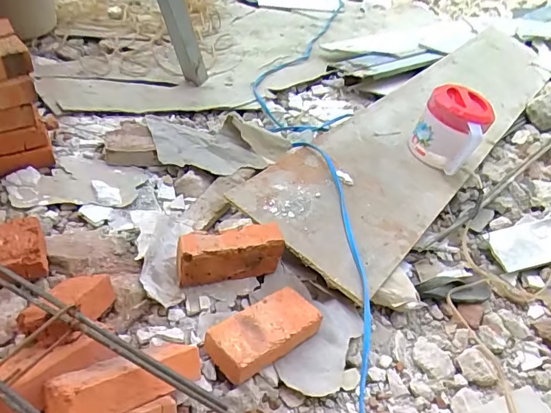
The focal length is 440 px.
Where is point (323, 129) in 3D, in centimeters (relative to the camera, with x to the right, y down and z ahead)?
(11.5, -18.5, 105.4)

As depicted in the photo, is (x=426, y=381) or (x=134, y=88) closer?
(x=426, y=381)

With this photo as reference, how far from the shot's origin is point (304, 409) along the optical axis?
0.585 meters

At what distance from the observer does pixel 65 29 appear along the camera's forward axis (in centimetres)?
130.0

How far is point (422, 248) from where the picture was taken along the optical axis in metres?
0.807

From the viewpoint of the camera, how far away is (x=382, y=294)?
27.39 inches

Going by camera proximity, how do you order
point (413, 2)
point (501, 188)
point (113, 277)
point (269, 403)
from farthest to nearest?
point (413, 2)
point (501, 188)
point (113, 277)
point (269, 403)

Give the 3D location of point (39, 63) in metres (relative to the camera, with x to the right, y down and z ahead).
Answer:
(-0.617, -0.376, 1.157)

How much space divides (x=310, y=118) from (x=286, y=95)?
116 millimetres

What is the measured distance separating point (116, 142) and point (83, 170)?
91 mm

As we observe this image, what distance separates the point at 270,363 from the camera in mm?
600

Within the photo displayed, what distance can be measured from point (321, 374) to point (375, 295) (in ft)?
0.522

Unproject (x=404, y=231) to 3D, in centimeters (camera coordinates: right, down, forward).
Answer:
(23.3, 4.5, 79.8)

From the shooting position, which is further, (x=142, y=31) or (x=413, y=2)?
(x=413, y=2)

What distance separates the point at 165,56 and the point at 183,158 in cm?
57.0

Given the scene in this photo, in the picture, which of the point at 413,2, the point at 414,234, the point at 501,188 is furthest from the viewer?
the point at 413,2

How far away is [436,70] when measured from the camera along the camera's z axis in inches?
49.75

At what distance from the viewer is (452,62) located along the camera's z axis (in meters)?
1.309

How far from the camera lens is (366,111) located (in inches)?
42.89

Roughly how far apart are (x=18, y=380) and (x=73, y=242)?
10.27 inches

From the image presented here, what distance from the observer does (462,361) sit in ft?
2.209

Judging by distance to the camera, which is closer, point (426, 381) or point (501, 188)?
point (426, 381)

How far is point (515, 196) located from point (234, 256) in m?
0.685
